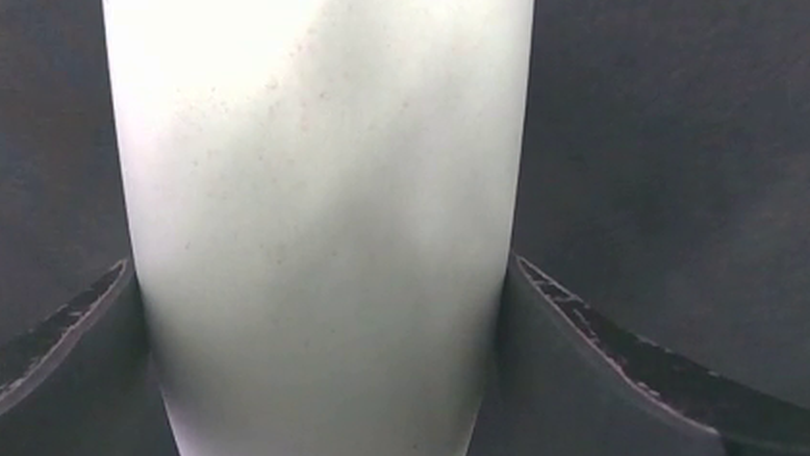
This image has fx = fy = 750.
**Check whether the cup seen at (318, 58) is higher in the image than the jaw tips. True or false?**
True

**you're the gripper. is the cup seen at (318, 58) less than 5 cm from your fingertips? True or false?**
False

